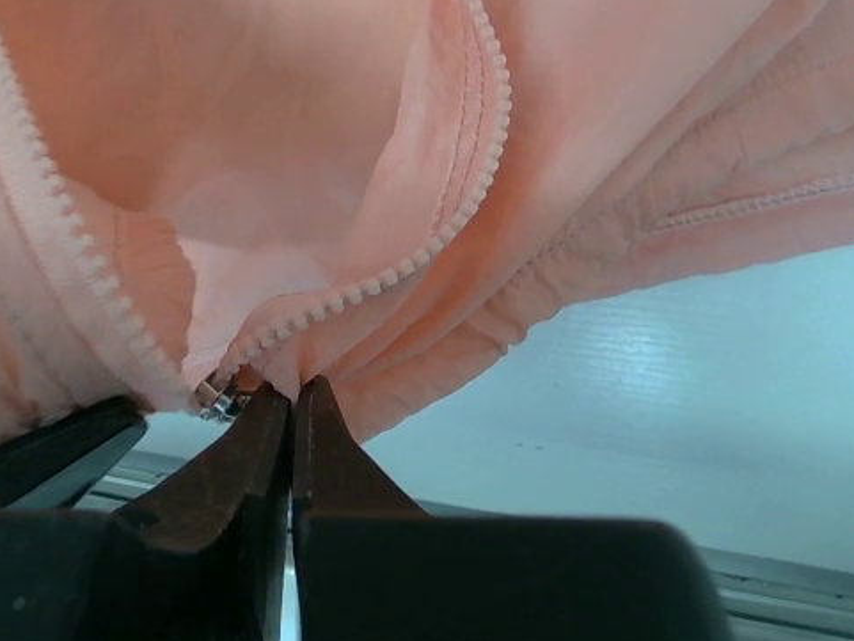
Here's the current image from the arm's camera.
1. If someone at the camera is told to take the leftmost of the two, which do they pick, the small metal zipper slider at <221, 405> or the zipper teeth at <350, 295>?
the small metal zipper slider
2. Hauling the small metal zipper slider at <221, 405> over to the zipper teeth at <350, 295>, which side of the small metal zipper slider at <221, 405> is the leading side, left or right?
right
